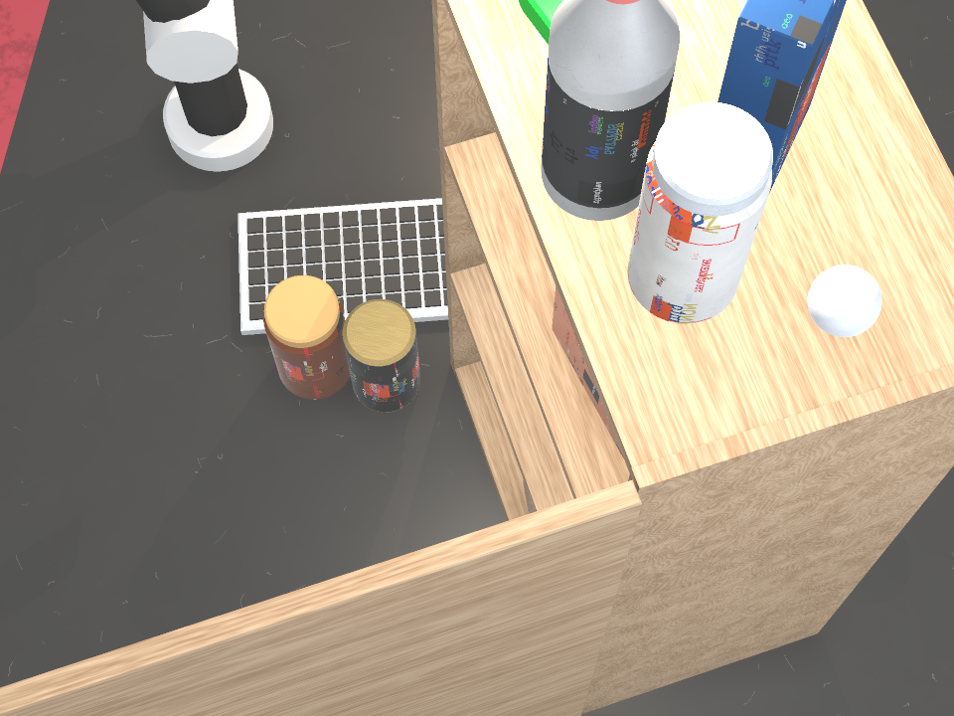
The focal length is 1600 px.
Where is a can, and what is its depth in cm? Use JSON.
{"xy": [382, 355], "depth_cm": 142.9}
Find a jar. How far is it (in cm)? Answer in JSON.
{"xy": [699, 211], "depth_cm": 76.0}
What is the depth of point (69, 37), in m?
1.709
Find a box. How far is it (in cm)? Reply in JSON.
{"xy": [779, 65], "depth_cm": 76.4}
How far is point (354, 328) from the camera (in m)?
1.440
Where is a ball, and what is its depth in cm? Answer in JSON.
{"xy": [845, 300], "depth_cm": 84.1}
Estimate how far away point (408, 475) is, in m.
1.513
